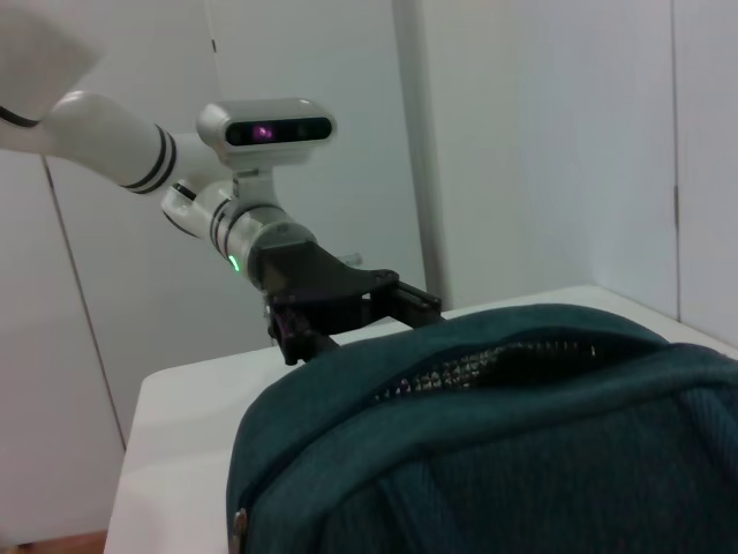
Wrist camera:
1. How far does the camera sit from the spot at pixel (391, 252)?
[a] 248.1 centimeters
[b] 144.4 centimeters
b
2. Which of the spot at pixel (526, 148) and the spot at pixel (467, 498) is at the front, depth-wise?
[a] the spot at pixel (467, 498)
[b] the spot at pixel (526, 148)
a
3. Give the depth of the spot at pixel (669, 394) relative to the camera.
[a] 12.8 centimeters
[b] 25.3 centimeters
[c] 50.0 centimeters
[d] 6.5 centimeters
b
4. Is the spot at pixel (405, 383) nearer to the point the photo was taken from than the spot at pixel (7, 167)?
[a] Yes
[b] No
a
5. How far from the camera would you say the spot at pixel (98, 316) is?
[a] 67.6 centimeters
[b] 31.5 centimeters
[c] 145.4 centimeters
c
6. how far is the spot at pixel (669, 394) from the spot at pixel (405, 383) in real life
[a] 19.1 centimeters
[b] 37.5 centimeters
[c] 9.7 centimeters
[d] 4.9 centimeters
c
